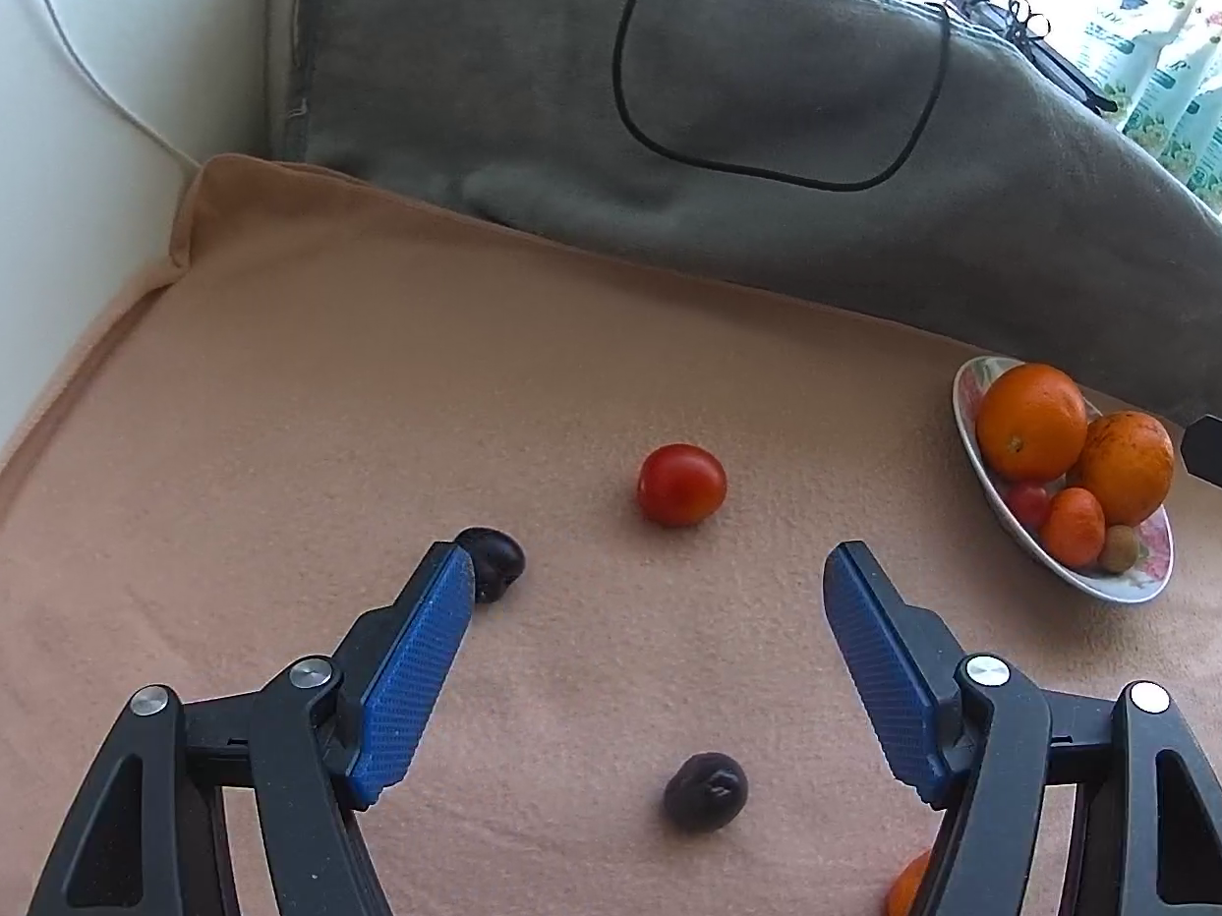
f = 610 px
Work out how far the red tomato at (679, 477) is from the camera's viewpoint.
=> Around 21.5 cm.
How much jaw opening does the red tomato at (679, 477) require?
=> Around 3.3 cm.
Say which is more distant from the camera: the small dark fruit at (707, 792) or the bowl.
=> The bowl.
